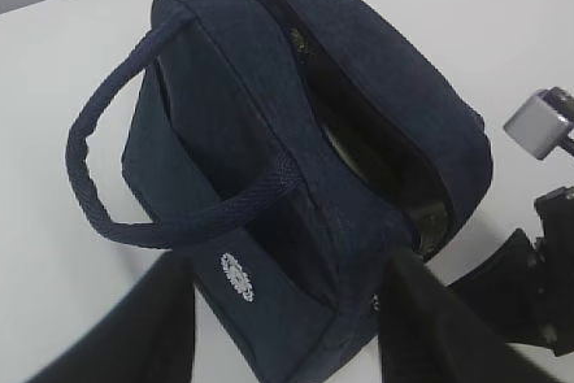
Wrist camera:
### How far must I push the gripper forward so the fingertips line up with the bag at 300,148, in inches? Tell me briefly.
Looks like 7.0 inches.

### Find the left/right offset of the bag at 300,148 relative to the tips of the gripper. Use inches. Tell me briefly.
Roughly 0.3 inches right for the bag at 300,148.

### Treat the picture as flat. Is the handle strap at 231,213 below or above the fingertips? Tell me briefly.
In the picture, the handle strap at 231,213 is above the fingertips.

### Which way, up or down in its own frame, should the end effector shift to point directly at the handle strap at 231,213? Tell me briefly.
It's down in the gripper's frame.

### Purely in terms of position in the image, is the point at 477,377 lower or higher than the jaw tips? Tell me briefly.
The point at 477,377 is lower in the image.

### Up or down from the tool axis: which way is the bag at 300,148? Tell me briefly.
It's down.

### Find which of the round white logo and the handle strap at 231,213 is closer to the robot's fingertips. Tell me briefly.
Go with the handle strap.

